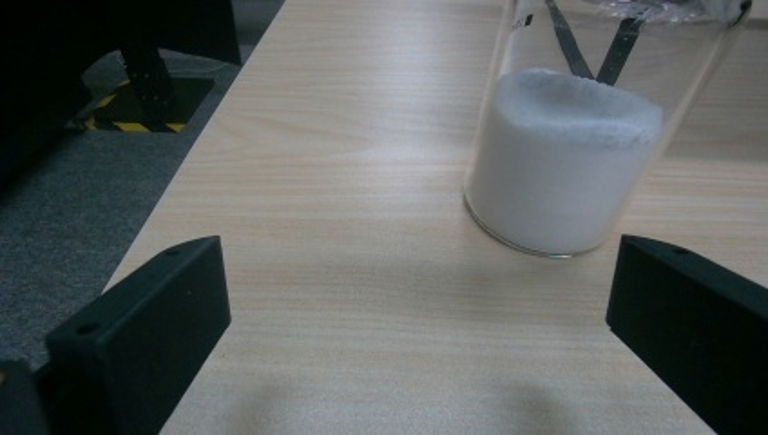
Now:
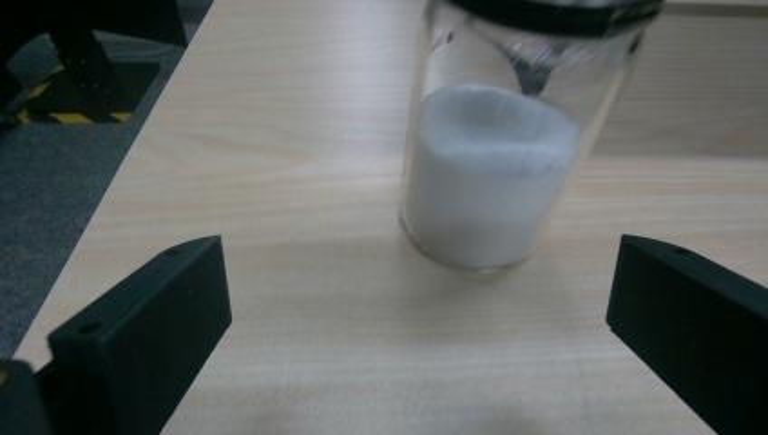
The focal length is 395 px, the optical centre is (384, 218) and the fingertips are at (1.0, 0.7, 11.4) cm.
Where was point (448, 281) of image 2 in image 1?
[512, 264]
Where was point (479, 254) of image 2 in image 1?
[548, 237]
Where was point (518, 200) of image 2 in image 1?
[600, 174]
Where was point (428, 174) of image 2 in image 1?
[501, 149]
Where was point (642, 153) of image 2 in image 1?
[719, 155]
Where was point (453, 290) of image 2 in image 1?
[518, 273]
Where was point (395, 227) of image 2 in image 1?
[460, 210]
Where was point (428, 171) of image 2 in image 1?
[502, 145]
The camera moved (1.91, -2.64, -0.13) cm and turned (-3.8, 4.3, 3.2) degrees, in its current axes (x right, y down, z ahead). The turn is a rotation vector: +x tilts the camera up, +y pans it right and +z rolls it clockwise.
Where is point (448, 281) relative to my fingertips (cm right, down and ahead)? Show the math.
In image 1: (512, 264)
Lens distortion: small
Without the rotation = (512, 264) rotated by (3.8, -4.3, -3.2) degrees = (481, 231)
Parallax in y = 231 - 281 = -50 px
Pixels from centre = 231 - 218 = 13 px
Depth = (focal length × move down - pixels from centre × move ahead) / parallax = (395 × (-2.64) - 13 × (-0.13)) / (-50) = (-1042.8 - (-1.69)) / (-50) = -1041.11 / (-50) = 20.8 cm
Right of the camera = (x - centre x) × depth / focal length = (448 - 384) × 20.8 / 395 = 3.4 cm
Down from the camera = (y - centre y) × depth / focal length = (281 - 218) × 20.8 / 395 = 3.3 cm
Offset = (right, down, depth) - fingertips = (3.4, 3.3, 20.8) - (1.0, 0.7, 11.4) = (2.4, 2.6, 9.4) cm
Is that point where the fingertips would close? no
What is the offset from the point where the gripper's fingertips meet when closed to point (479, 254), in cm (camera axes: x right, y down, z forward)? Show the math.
In image 1: (548, 237)
Lens distortion: small
Without the rotation = (548, 237) rotated by (3.8, -4.3, -3.2) degrees = (514, 203)
Parallax in y = 203 - 254 = -51 px
Pixels from centre = 203 - 218 = -15 px
Depth = (focal length × move down - pixels from centre × move ahead) / parallax = (395 × (-2.64) - (-15) × (-0.13)) / (-51) = (-1042.8 - 1.95) / (-51) = -1044.75 / (-51) = 20.5 cm
Right of the camera = (x - centre x) × depth / focal length = (479 - 384) × 20.5 / 395 = 4.9 cm
Down from the camera = (y - centre y) × depth / focal length = (254 - 218) × 20.5 / 395 = 1.9 cm
Offset = (right, down, depth) - fingertips = (4.9, 1.9, 20.5) - (1.0, 0.7, 11.4) = (3.9, 1.2, 9.1) cm
Is that point where the fingertips would close? no
